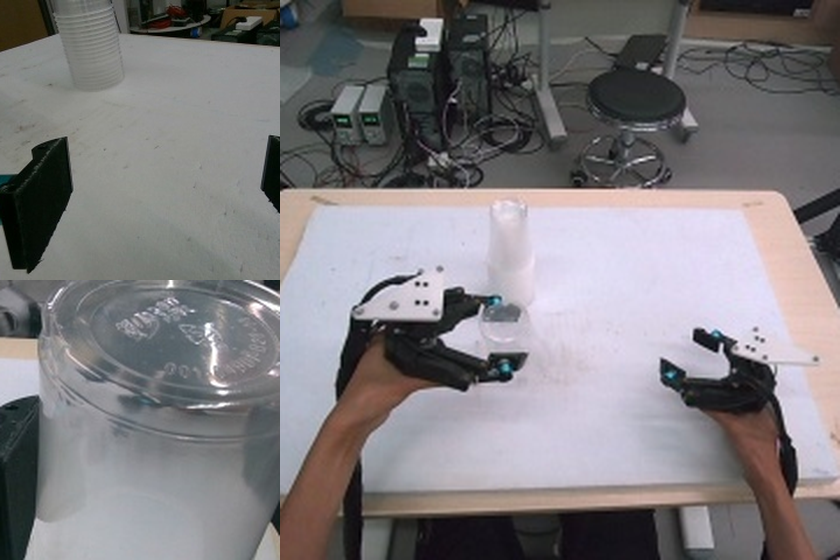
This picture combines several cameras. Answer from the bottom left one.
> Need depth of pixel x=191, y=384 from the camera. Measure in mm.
I'd estimate 67 mm.
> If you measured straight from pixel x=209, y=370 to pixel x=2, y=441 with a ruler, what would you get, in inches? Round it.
Roughly 2 in.
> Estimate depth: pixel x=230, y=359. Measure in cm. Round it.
7 cm or so.
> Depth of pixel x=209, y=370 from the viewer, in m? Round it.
I'd say 0.07 m.
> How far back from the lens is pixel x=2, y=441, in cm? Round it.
Looks like 8 cm.
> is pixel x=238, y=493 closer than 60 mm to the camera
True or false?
false
